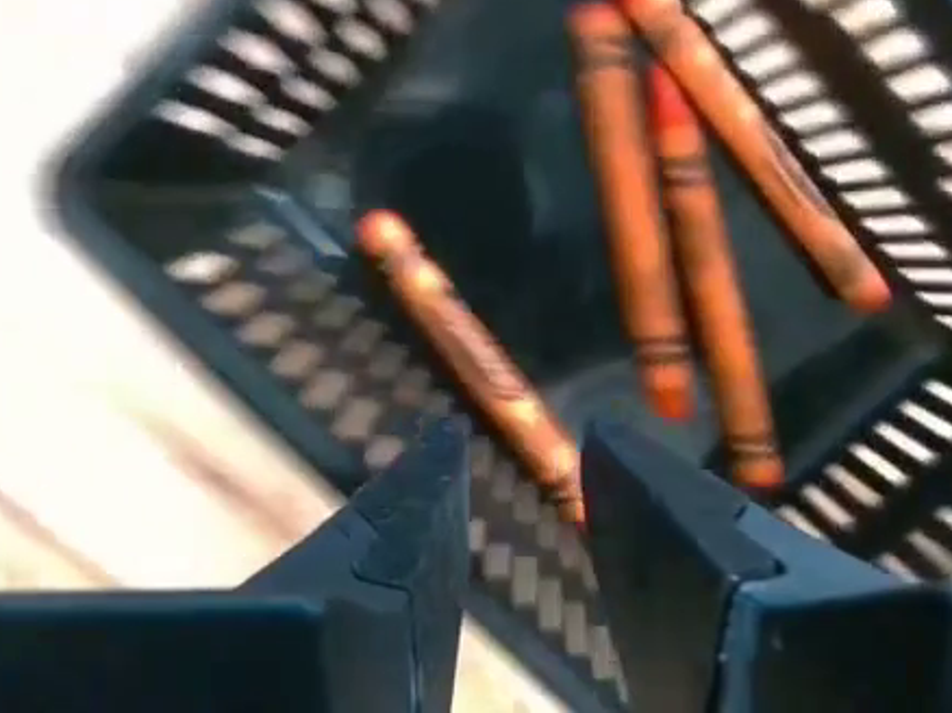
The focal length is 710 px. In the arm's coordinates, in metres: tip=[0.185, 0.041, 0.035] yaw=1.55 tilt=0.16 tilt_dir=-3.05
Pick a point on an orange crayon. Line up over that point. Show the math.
Orange crayon: pixel (455, 355)
Where the gripper would land: (522, 371)
Gap right in the picture ≈ -0.014 m
Gap up in the picture ≈ 0.005 m
Picture right, in the arm's axes = (cos(yaw), sin(yaw)) = (cos(1.55), sin(1.55)) = (0.021, 1.000)
Picture up, in the arm's axes = (-sin(yaw), cos(yaw)) = (-1.000, 0.021)
Move = gap right × picture right + gap up × picture up = -0.014 × (0.021, 1.000) + 0.005 × (-1.000, 0.021) = (-0.005, -0.014) m
New position = tip + move = (0.185, 0.041) + (-0.005, -0.014) = (0.180, 0.027) m
Distance to move = √((-0.005)² + (-0.014)²) = 0.015 m
Lined up to begin with (within 0.02 m)? 0.015 < 0.02, so yes
